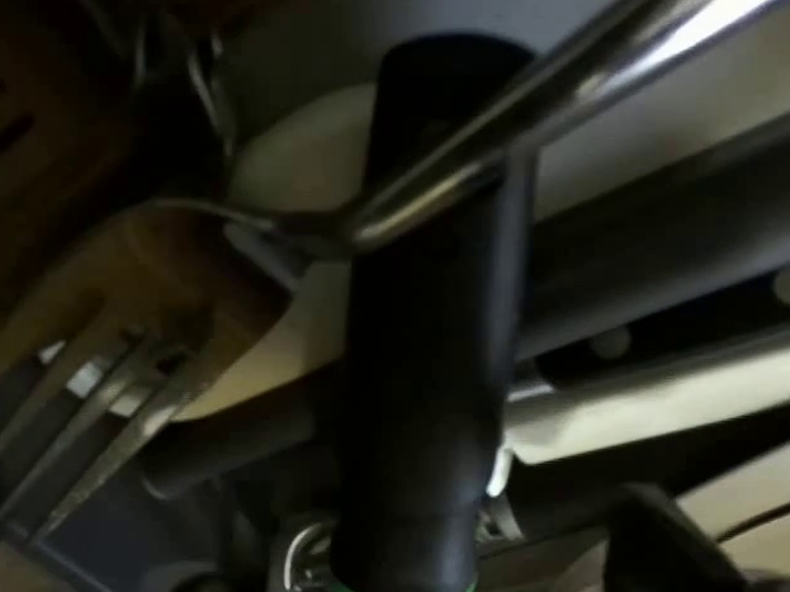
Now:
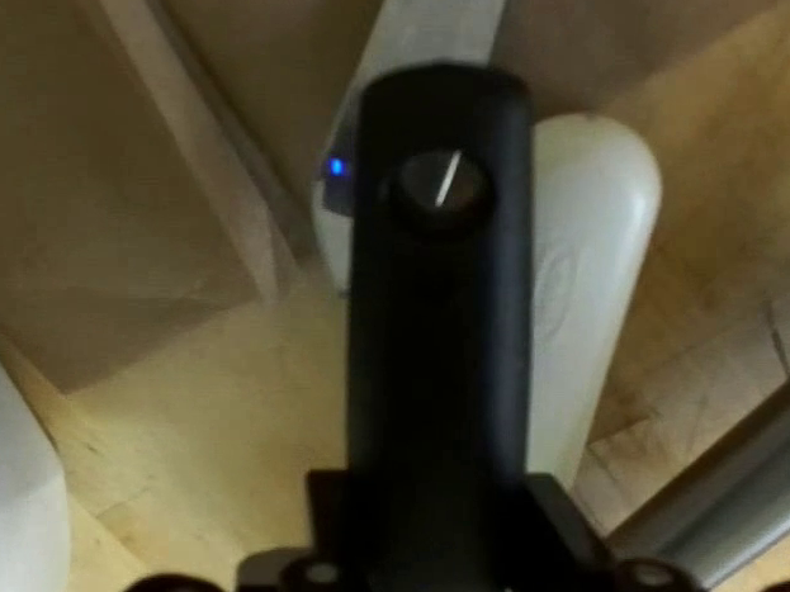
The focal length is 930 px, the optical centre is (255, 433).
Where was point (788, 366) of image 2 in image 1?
out of view
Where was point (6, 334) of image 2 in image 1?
out of view
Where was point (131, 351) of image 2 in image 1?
out of view
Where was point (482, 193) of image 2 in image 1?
moved
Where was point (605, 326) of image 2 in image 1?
out of view
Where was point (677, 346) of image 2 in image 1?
out of view
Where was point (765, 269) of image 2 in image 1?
out of view
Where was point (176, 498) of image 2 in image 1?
out of view
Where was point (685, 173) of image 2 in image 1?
out of view
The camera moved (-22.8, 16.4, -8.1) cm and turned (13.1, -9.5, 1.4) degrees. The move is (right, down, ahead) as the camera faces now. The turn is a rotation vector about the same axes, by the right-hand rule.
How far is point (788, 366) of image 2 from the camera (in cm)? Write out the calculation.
In image 1: out of view, so can't triangulate
Depth by eye ≈ 18.3 cm
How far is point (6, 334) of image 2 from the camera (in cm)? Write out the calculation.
In image 1: out of view, so can't triangulate
Depth by eye ≈ 22.5 cm
